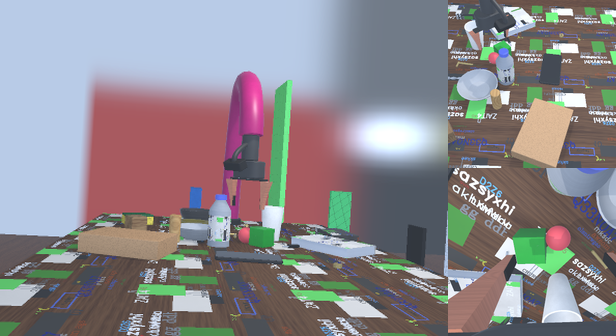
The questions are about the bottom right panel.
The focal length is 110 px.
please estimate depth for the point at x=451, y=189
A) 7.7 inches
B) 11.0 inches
A) 7.7 inches
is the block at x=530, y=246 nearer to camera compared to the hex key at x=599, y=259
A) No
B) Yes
B) Yes
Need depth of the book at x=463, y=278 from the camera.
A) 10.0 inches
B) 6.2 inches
A) 10.0 inches
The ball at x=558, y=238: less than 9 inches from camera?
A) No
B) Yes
B) Yes
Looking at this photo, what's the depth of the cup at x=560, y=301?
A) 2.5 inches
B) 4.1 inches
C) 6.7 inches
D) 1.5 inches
C) 6.7 inches
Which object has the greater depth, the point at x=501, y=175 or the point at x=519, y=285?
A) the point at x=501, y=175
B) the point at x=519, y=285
B) the point at x=519, y=285
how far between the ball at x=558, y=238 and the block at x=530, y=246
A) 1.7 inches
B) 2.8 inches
A) 1.7 inches
